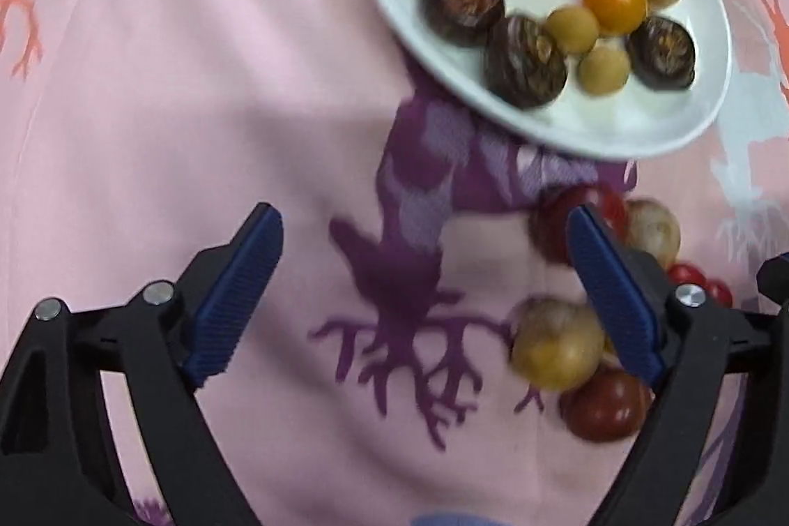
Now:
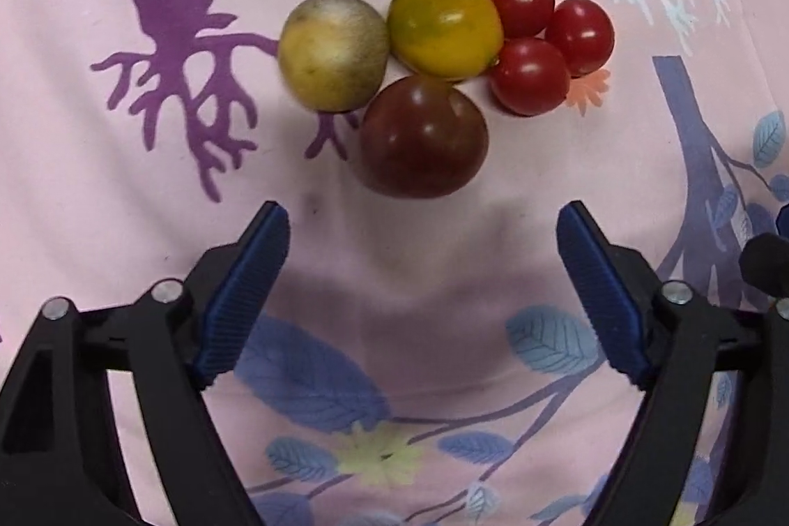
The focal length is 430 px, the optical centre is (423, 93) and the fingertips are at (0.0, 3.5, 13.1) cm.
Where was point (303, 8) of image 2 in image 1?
[550, 321]
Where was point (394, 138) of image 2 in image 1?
[599, 414]
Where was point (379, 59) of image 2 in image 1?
[597, 360]
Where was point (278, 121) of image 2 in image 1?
[497, 387]
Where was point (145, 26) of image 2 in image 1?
[363, 290]
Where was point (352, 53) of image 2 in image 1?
[586, 364]
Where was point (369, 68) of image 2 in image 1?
[592, 370]
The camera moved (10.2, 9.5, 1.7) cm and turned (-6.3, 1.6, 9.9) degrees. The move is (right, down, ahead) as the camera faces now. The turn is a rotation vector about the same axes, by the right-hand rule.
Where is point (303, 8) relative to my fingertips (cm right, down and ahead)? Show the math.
Same point in image 1: (550, 321)
Lens distortion: too large to triangulate
Depth by eye ≈ 14.2 cm
Right of the camera ≈ -4.1 cm
Down from the camera ≈ -2.9 cm
Offset = (right, down, depth) - fingertips = (-4.1, -2.9, 14.2) - (0.0, 3.5, 13.1) = (-4.1, -6.4, 1.1) cm
Is that point where the fingertips would close? no
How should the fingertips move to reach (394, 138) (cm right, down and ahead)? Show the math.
Same point in image 1: (599, 414)
Lens distortion: too large to triangulate
Depth by eye ≈ 12.6 cm
Right of the camera = (x - centre x) × depth / focal length = (394 - 423) × 12.6 / 430 = -0.8 cm
Down from the camera = (y - centre y) × depth / focal length = (138 - 93) × 12.6 / 430 = 1.3 cm
Offset = (right, down, depth) - fingertips = (-0.8, 1.3, 12.6) - (0.0, 3.5, 13.1) = (-0.8, -2.2, -0.5) cm
Is that point where the fingertips would close? no
